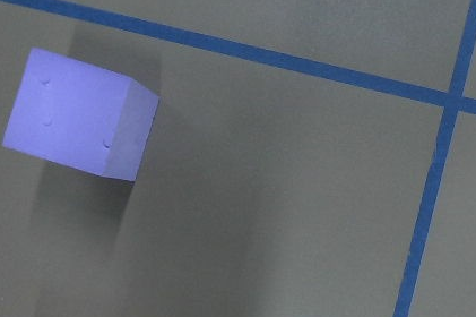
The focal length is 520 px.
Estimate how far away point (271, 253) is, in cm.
36.3
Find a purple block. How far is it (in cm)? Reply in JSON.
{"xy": [81, 116], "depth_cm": 30.2}
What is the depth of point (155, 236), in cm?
36.3
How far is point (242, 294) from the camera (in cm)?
36.3
